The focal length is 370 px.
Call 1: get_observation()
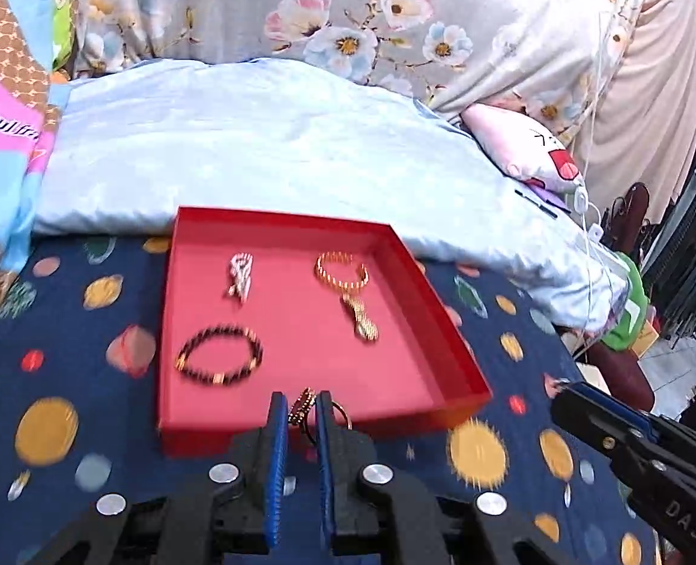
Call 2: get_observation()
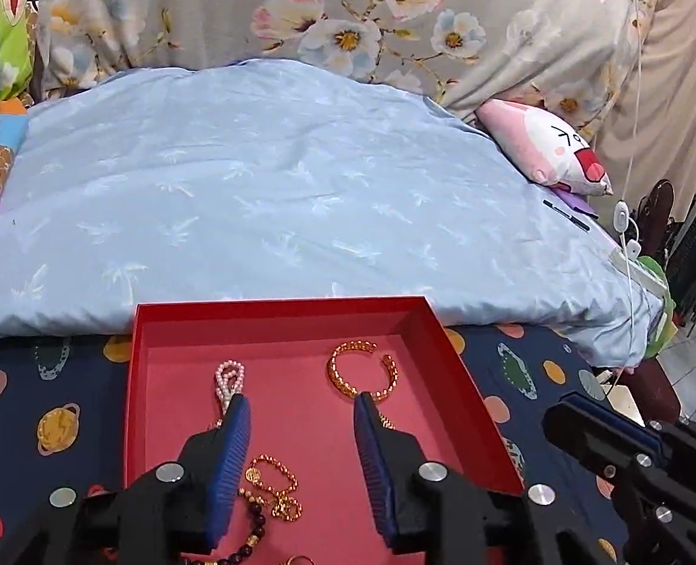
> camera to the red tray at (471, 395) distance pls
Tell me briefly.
Close to 0.262 m.
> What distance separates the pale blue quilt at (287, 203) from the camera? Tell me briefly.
Close to 0.414 m.
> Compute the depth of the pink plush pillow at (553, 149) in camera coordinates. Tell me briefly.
I'd estimate 0.850 m.
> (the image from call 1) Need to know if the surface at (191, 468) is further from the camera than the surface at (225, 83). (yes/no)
no
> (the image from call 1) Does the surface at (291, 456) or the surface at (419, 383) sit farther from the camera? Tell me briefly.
The surface at (419, 383) is farther.
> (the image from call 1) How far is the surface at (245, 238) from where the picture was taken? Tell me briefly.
The surface at (245, 238) sits about 0.382 m away.
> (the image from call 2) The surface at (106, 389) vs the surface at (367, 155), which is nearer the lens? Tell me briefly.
Should be the surface at (106, 389).
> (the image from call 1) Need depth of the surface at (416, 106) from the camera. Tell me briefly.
1.130 m from the camera.
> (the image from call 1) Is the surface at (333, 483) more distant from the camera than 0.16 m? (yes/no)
no
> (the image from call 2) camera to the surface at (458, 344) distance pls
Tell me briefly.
The surface at (458, 344) sits about 0.363 m away.
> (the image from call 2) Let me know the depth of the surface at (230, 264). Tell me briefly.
It's roughly 0.313 m from the lens.
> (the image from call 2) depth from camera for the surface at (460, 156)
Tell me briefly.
Estimated at 0.809 m.
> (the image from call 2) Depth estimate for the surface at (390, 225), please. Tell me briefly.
The camera is 0.438 m from the surface at (390, 225).
